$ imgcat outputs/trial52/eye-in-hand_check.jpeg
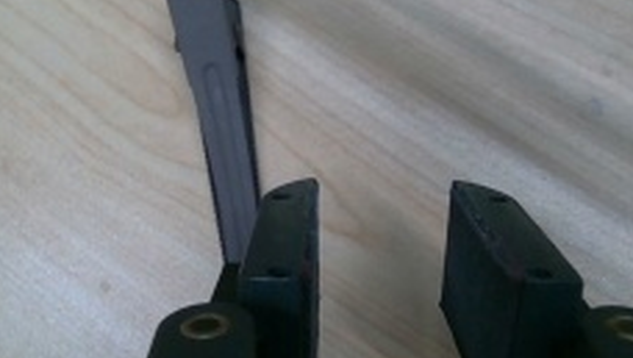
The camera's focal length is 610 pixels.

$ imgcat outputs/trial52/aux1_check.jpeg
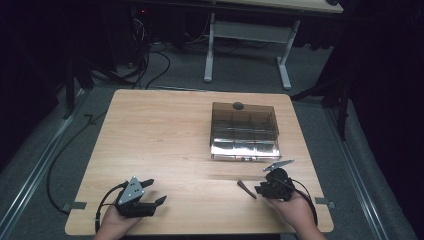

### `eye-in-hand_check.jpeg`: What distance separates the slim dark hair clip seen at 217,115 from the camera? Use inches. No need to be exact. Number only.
5

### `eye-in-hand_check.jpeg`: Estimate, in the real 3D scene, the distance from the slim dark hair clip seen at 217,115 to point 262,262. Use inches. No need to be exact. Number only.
2

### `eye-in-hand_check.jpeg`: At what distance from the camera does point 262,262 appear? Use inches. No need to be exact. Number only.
3

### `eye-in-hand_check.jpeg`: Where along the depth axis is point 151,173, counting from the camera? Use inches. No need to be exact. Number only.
5

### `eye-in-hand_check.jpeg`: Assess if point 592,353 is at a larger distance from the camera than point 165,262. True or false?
false

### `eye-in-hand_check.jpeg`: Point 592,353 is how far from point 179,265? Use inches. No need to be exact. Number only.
3

